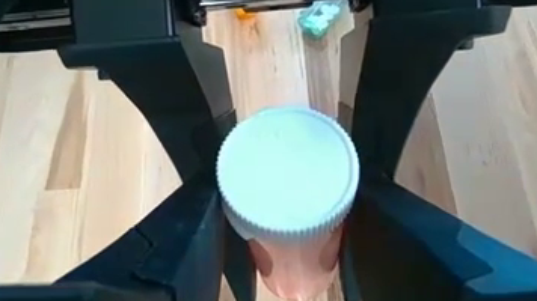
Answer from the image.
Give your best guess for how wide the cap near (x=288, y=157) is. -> Close to 2.5 cm.
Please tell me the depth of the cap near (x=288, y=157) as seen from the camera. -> Somewhere near 8.9 cm.
